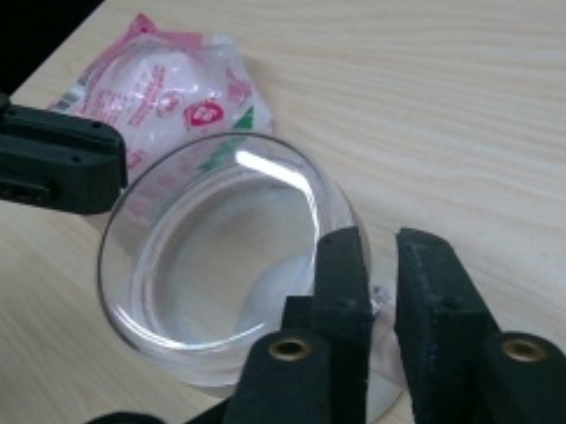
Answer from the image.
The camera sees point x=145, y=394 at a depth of 10.2 inches.
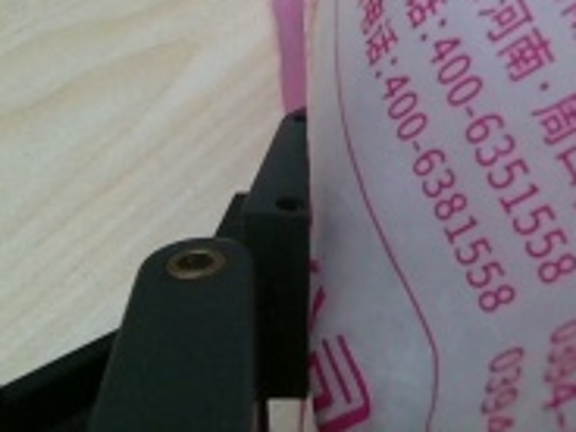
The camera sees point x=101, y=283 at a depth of 5.5 inches.
